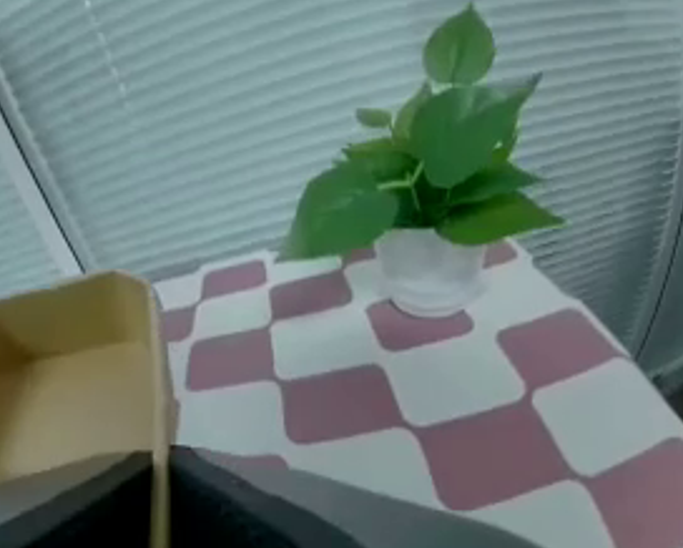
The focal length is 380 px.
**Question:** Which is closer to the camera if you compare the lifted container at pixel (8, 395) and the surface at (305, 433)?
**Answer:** lifted container at pixel (8, 395)

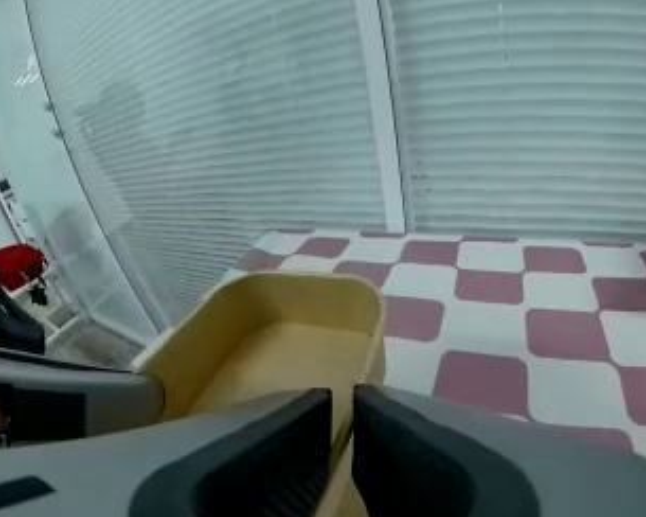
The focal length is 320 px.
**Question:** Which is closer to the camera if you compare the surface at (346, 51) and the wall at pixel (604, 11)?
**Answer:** wall at pixel (604, 11)

